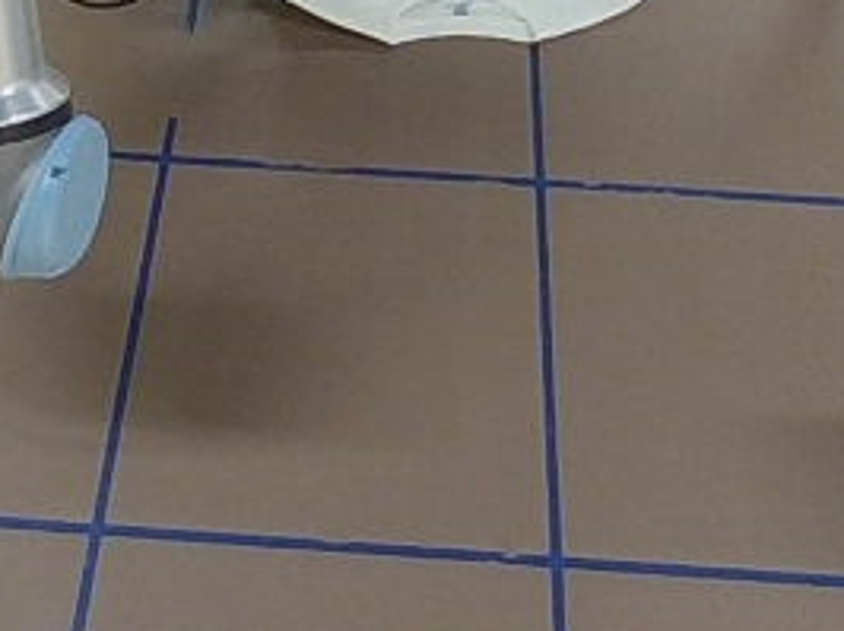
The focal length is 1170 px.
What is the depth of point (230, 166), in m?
1.25
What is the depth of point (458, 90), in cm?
130.7
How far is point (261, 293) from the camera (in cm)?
115.7
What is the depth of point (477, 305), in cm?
114.9
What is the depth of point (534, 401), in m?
1.09
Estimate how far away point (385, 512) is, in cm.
103.0
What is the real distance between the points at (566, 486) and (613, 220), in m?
0.30
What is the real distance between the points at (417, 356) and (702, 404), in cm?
26.7
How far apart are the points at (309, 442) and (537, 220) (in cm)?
34.0
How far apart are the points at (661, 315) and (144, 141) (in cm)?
56.6
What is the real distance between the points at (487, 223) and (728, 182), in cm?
26.5
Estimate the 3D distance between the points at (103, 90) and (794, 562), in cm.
83.6
